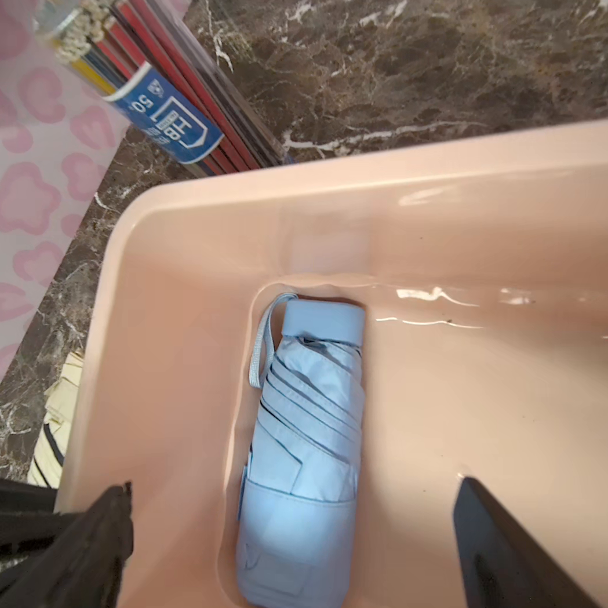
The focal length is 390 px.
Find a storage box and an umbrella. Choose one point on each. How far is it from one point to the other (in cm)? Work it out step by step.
Storage box: pixel (441, 166), depth: about 12.4 cm
Umbrella: pixel (306, 462), depth: about 20.8 cm
Difference in the image plane: about 12.8 cm
Depth difference = 20.8 - 12.4 = 8.4 cm
Distance = sqrt(difference in the image plane^2 + depth difference^2) = sqrt(12.8^2 + 8.4^2) = 15.3 cm
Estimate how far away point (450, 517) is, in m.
0.21
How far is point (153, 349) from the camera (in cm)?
19.2
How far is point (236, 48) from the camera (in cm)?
46.2
